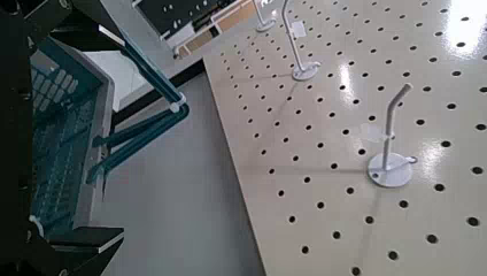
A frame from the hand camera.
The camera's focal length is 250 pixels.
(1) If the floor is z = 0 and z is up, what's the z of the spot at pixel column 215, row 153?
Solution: 0.000 m
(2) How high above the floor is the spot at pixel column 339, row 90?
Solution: 0.026 m
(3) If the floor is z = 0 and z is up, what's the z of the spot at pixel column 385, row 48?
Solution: 0.026 m
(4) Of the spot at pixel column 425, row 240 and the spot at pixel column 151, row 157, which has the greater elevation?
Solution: the spot at pixel column 425, row 240
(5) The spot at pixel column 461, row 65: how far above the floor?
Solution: 0.025 m
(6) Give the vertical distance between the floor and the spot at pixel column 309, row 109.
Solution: 0.027 m
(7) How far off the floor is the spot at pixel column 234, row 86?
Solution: 0.026 m
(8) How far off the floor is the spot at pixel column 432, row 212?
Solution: 0.026 m
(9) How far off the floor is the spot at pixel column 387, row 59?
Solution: 0.026 m
